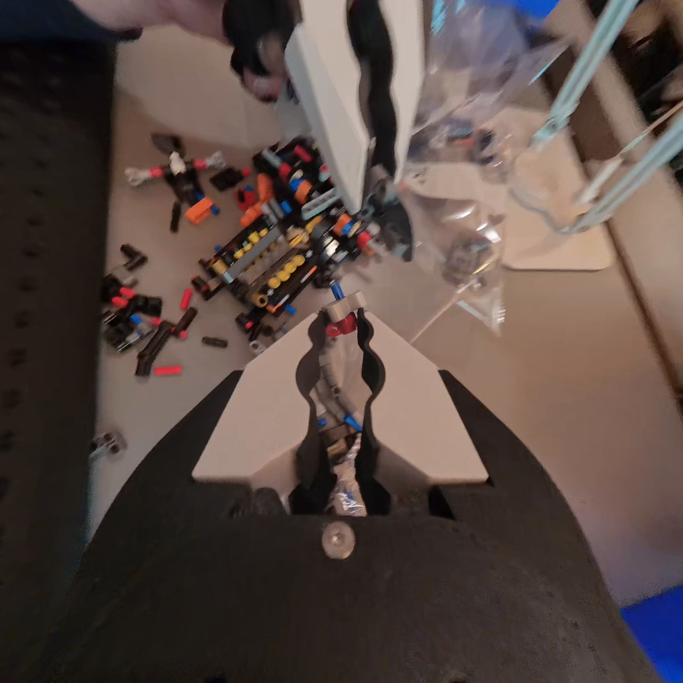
### Which is farther away in this picture, the blue pin at (336, 291) or the desk at (517, 406)?
The desk.

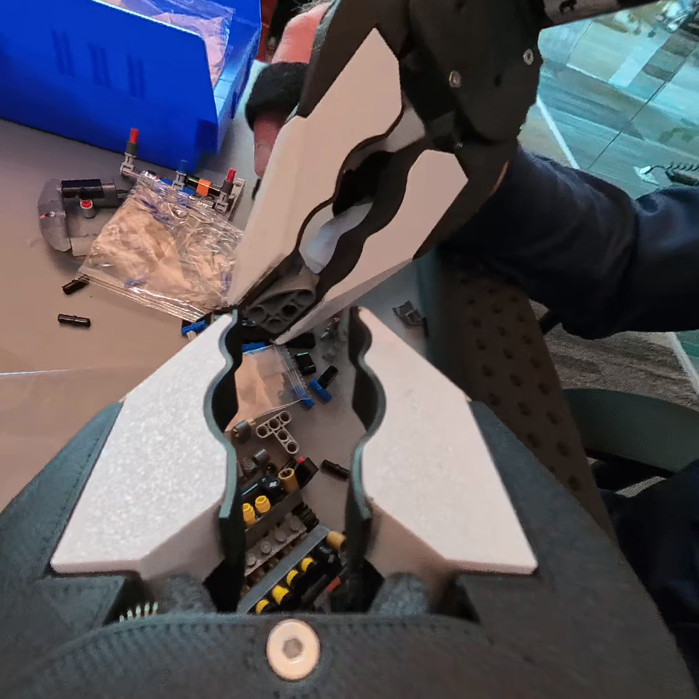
### Which is farther away in this picture, the blue bin at (13, 20) or the spot at (481, 587)?
The blue bin at (13, 20).

